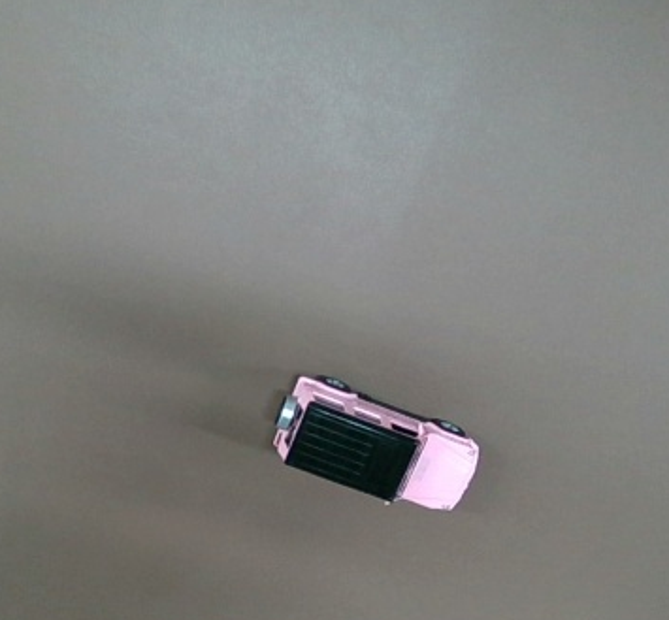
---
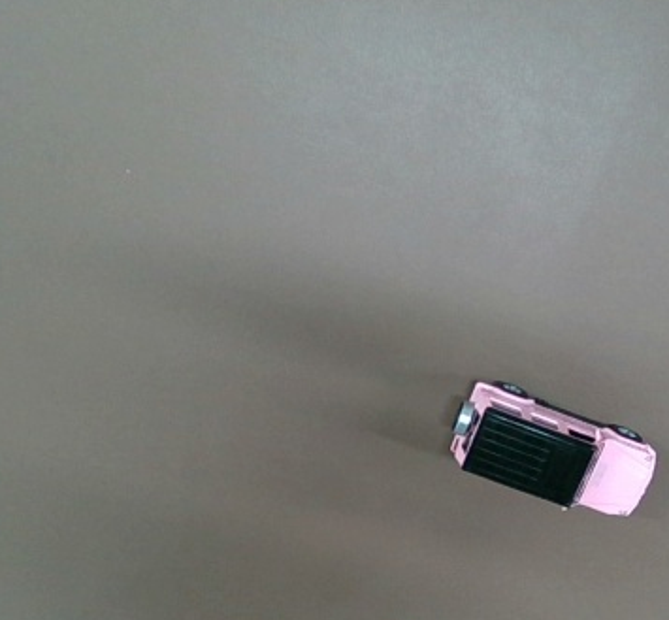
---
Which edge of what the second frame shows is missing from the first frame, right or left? left
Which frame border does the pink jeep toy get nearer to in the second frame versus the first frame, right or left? right
